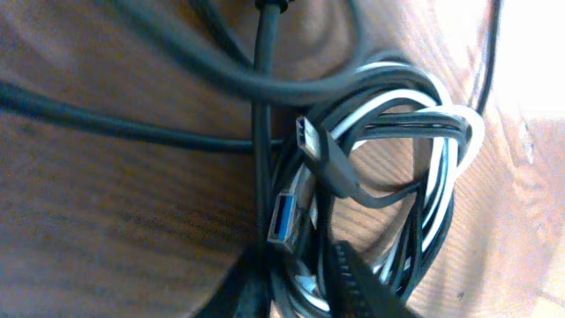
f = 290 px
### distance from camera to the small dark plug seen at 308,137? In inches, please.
Roughly 3.2 inches.

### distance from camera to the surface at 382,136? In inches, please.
Roughly 4.4 inches.

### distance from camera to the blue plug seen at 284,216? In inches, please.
Roughly 3.3 inches.

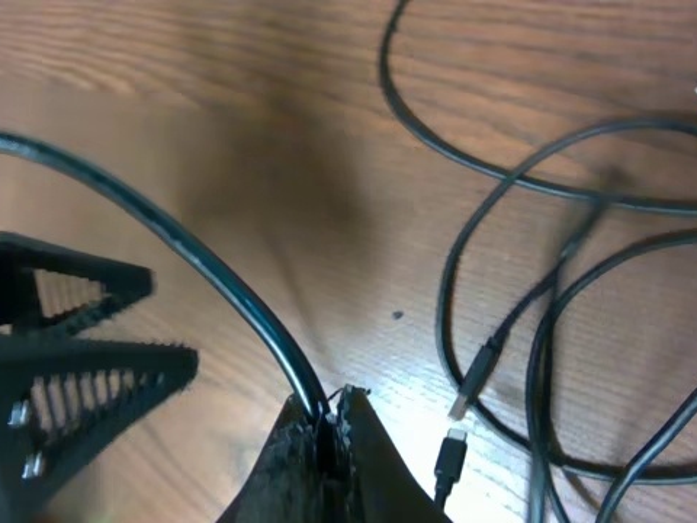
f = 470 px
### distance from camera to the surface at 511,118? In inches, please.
Roughly 9.9 inches.

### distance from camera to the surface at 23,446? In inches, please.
Roughly 5.9 inches.

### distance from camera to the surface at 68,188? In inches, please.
Roughly 15.9 inches.

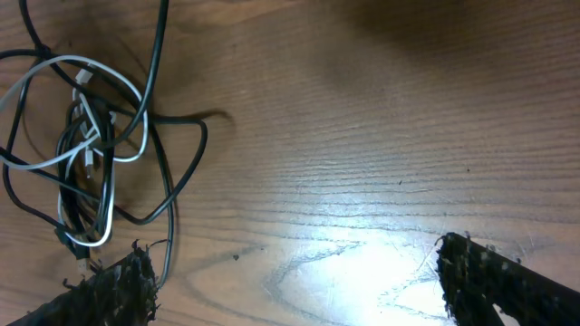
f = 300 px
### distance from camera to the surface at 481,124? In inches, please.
Roughly 7.1 inches.

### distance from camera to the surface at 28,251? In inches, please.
Roughly 14.5 inches.

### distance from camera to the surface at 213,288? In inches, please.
Roughly 10.9 inches.

